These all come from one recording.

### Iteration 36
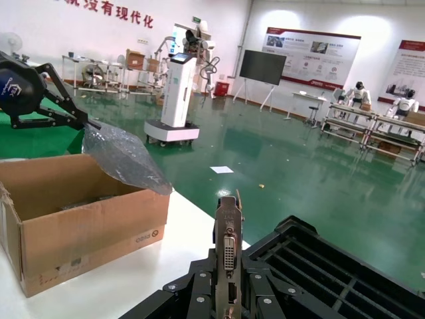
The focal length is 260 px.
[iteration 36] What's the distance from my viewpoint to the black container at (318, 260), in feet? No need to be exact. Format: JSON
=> {"estimate_ft": 2}

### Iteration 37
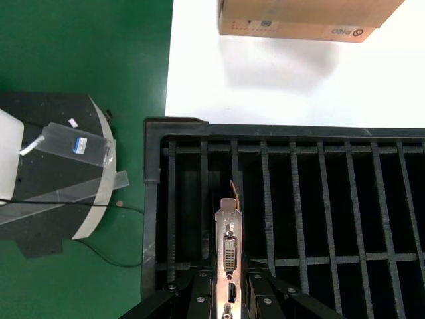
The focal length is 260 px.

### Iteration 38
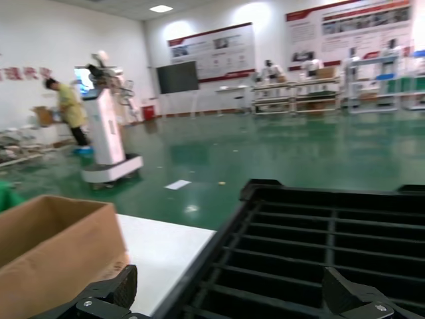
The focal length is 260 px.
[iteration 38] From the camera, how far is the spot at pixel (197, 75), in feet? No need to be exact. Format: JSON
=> {"estimate_ft": 24}
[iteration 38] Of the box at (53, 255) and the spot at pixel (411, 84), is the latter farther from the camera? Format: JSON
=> {"estimate": true}
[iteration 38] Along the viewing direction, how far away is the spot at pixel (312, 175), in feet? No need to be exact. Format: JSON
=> {"estimate_ft": 9}
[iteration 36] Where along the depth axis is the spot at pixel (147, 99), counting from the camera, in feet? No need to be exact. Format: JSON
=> {"estimate_ft": 20}
